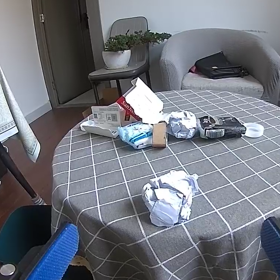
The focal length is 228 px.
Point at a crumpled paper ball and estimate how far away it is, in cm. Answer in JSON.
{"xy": [171, 199], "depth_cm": 21.8}
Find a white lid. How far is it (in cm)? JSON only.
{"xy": [254, 130], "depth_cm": 37.0}
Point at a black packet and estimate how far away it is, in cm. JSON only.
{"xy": [221, 126], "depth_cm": 34.9}
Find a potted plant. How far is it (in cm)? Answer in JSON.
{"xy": [117, 51], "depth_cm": 149.4}
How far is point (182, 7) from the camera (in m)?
1.526
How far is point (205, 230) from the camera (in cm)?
21.5
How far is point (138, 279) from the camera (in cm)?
34.4
